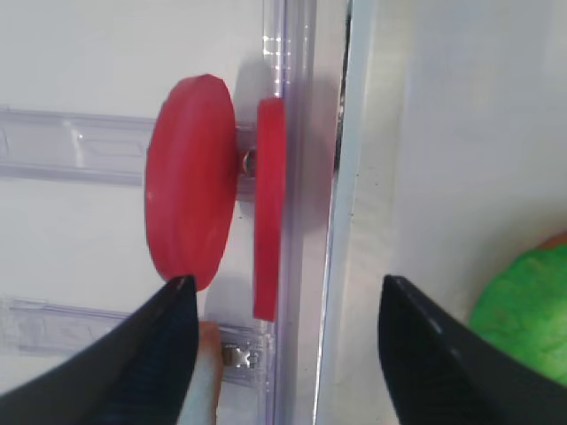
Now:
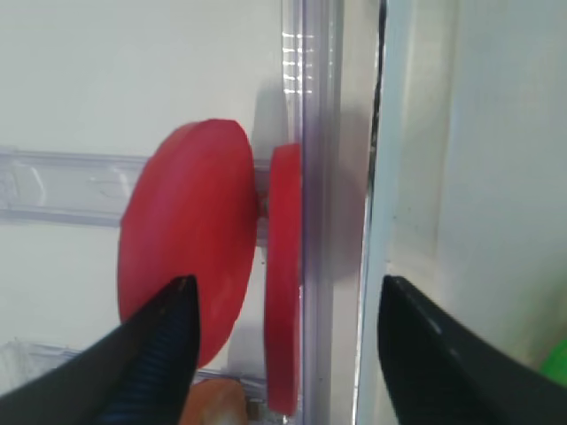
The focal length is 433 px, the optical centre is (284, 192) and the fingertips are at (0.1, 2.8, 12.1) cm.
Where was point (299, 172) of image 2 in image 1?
[282, 124]
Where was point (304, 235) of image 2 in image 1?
[285, 185]
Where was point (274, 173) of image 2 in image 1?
[260, 124]
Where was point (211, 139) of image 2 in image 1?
[207, 94]
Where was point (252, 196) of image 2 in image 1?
[234, 153]
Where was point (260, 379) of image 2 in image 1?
[233, 326]
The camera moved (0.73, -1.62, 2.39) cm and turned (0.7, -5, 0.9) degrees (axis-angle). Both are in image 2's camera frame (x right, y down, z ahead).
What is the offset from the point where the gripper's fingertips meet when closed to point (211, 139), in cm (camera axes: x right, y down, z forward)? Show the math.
Match in image 1: (207, 94)
Lens distortion: small
With the camera's turn undone = (207, 94) rotated by (-0.7, 5, -0.9) degrees = (244, 102)
Shift in y = 102 - 139 = -37 px
Pixels from centre = 102 - 192 = -90 px
Depth = (focal length * move down - pixels from centre * move ahead) / shift = (433 * (-1.62) - (-90) * 2.39) / (-37) = (-701.46 - (-215.1)) / (-37) = -486.36 / (-37) = 13.1 cm
Right of the camera = (x - centre x) * depth / focal length = (211 - 284) * 13.1 / 433 = -2.2 cm
Down from the camera = (y - centre y) * depth / focal length = (139 - 192) * 13.1 / 433 = -1.6 cm
Offset = (right, down, depth) - fingertips = (-2.2, -1.6, 13.1) - (0.1, 2.8, 12.1) = (-2.3, -4.4, 1.0) cm
Is that point where the fingertips would close? no
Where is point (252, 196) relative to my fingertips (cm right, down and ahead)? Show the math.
Match in image 1: (234, 153)
Lens distortion: small
With the camera's turn undone = (234, 153) rotated by (-0.7, 5, -0.9) degrees = (271, 159)
Shift in y = 159 - 196 = -37 px
Pixels from centre = 159 - 192 = -33 px
Depth = (focal length * move down - pixels from centre * move ahead) / shift = (433 * (-1.62) - (-33) * 2.39) / (-37) = (-701.46 - (-78.87)) / (-37) = -622.59 / (-37) = 16.8 cm
Right of the camera = (x - centre x) * depth / focal length = (252 - 284) * 16.8 / 433 = -1.2 cm
Down from the camera = (y - centre y) * depth / focal length = (196 - 192) * 16.8 / 433 = 0.2 cm
Offset = (right, down, depth) - fingertips = (-1.2, 0.2, 16.8) - (0.1, 2.8, 12.1) = (-1.3, -2.6, 4.7) cm
Is that point where the fingertips would close? no
